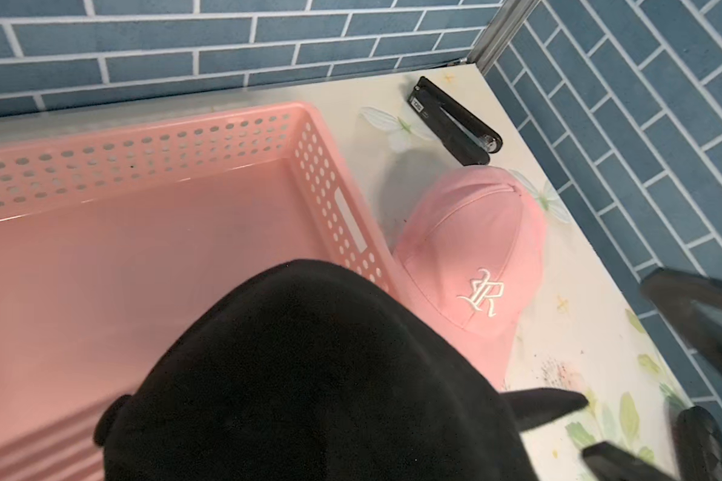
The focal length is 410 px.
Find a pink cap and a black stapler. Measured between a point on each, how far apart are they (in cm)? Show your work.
Pink cap: pixel (473, 259), depth ≈ 40.5 cm
Black stapler: pixel (454, 120), depth ≈ 60.6 cm
Offset in the image plane ≈ 17.1 cm
Depth offset = 60.6 - 40.5 = 20.1 cm
Distance = √(offset in the image plane² + depth offset²) = √(17.1² + 20.1²) = 26.4 cm
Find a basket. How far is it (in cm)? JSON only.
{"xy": [109, 243], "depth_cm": 37.5}
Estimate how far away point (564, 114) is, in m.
0.653
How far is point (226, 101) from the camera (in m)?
0.495
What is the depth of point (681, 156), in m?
0.536
